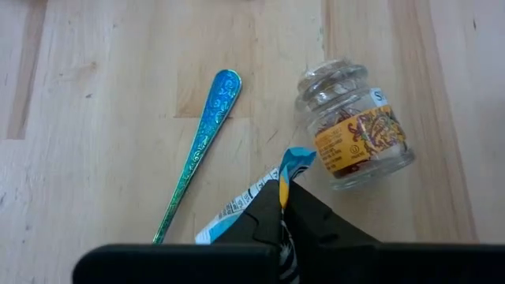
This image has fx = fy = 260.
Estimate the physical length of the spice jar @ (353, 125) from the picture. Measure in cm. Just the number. 5.8
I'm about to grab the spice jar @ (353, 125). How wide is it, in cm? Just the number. 3.6
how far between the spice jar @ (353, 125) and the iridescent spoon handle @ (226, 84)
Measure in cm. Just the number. 7.8
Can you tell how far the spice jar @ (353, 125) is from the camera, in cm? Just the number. 10.9
